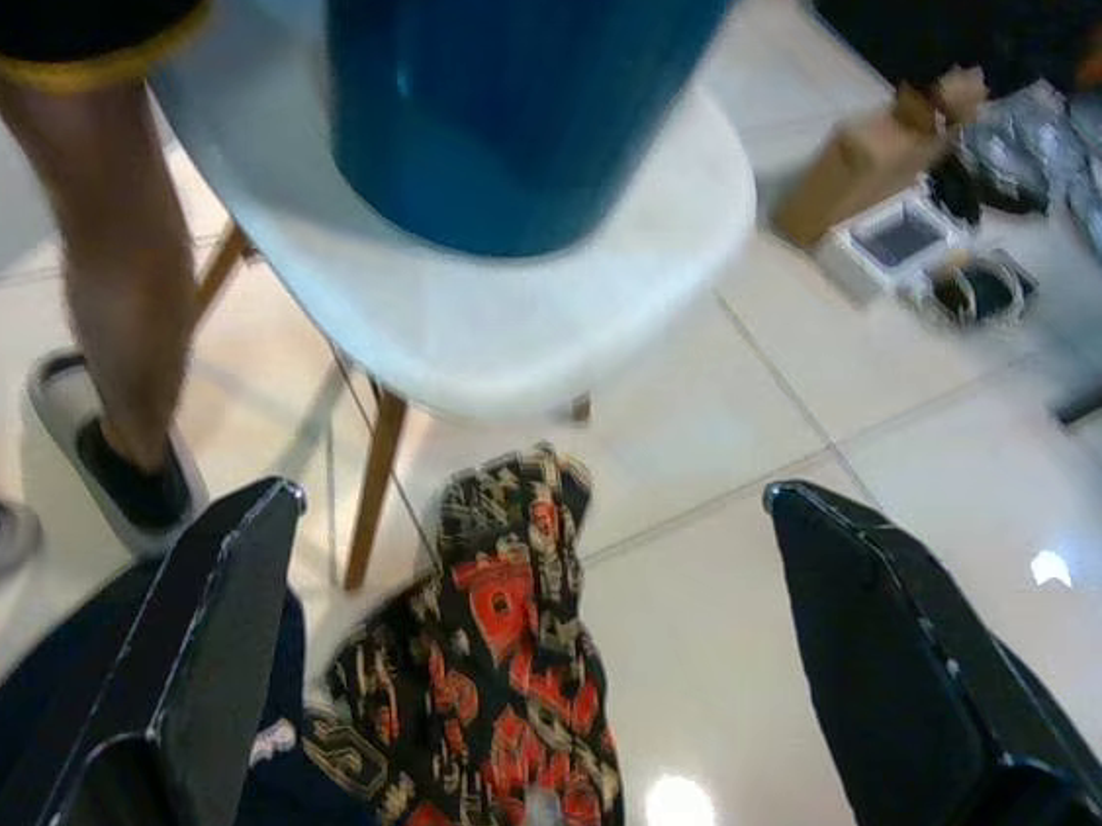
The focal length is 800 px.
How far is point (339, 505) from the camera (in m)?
0.840
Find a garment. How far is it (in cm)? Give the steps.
Position in the image: (468, 684)
Edge pixels: (331, 687), (598, 658)
Size in the image = √((598 − 331)² + (687 − 658)²) = 269 px
Real size ≈ 25.9 cm
Distance from the camera = focal length × real size / size in the image = 800 × 25.9 / 269 = 77.0 cm
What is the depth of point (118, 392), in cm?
63.6
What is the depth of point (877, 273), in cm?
118.9
